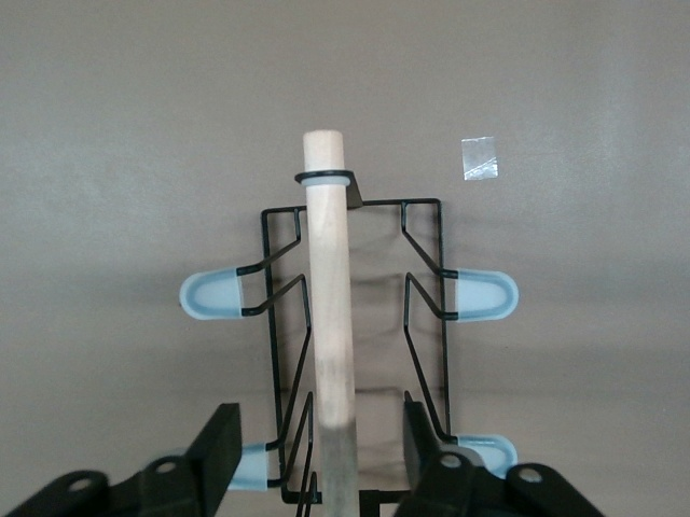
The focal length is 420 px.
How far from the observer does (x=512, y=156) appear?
0.984 ft

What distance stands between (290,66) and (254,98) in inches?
1.38

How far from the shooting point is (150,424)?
33.4 cm

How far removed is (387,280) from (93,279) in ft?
0.758

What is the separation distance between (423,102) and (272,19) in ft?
0.413

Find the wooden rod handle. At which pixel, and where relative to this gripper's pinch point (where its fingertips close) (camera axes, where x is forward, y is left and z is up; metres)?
[329, 312], offset (-0.026, -0.004, 0.046)

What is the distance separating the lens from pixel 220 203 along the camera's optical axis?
1.037 ft

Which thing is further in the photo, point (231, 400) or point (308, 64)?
point (231, 400)

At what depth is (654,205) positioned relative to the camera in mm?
297

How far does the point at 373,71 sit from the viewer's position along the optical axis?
301mm

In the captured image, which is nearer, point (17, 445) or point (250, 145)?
point (250, 145)

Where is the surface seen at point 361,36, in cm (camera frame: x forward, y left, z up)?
(30.0, -1.0, 16.4)

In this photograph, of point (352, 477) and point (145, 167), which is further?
point (145, 167)

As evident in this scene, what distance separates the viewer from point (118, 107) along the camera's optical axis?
1.034ft

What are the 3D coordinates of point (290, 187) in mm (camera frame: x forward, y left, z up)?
(312, 43, 56)

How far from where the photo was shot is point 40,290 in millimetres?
331

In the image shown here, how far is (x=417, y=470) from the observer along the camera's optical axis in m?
0.122

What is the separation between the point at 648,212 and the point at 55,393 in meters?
0.477
